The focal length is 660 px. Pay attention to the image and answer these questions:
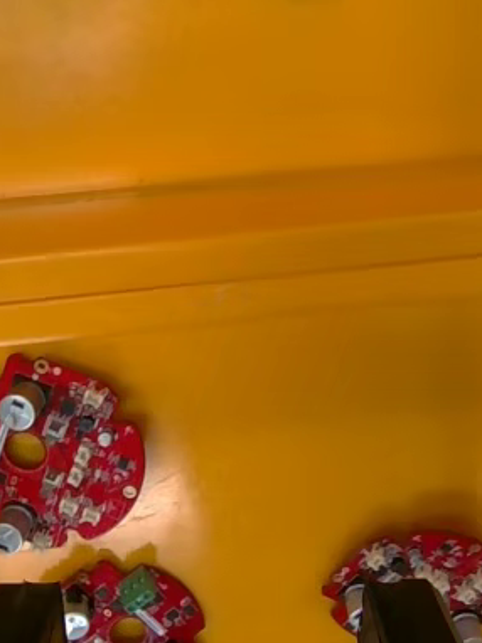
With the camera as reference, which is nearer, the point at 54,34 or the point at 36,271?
the point at 36,271

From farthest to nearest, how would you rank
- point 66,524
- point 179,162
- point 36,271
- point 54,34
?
point 66,524, point 179,162, point 54,34, point 36,271

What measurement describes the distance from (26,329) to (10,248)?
0.027 meters

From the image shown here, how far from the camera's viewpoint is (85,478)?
29.6cm

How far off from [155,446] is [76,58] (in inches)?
6.79

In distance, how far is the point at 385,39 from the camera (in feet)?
0.818

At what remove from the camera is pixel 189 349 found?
0.955 feet

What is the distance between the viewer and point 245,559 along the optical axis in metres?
0.341

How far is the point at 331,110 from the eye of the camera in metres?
0.258

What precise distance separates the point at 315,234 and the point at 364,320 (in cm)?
9.4

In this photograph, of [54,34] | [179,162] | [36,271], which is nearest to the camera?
[36,271]

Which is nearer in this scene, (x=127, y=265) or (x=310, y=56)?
(x=127, y=265)

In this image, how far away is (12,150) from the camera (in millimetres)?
251

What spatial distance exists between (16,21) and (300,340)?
0.565 feet

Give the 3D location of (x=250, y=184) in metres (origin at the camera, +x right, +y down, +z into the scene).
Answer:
(0.004, -0.055, 0.261)

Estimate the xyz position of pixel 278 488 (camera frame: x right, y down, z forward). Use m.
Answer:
(0.018, 0.081, 0.326)

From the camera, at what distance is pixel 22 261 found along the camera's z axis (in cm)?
20.3

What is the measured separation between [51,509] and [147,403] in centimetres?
6.6

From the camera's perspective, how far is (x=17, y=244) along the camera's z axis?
0.698ft

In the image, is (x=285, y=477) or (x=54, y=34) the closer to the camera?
(x=54, y=34)

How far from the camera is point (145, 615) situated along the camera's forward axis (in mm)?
342

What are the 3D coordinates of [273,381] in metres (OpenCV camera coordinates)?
(0.015, 0.027, 0.302)

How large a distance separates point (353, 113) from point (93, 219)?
11.0 centimetres
